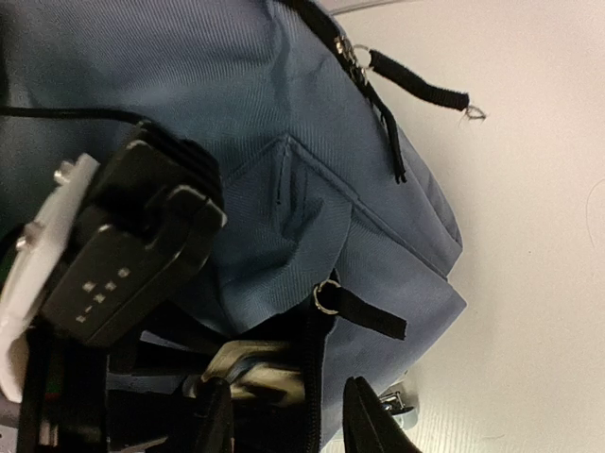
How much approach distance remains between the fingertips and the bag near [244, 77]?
The bag near [244, 77] lies ahead of the gripper tips, along the gripper axis, by 5.8 cm.
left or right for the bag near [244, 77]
To bring the tool in line with the bag near [244, 77], nudge it left.
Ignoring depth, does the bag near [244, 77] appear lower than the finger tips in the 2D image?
No.
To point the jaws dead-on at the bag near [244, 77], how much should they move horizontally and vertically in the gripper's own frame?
In the gripper's own frame, pointing the fingers straight at the bag near [244, 77] calls for a shift of 2.0 cm left and 8.8 cm up.
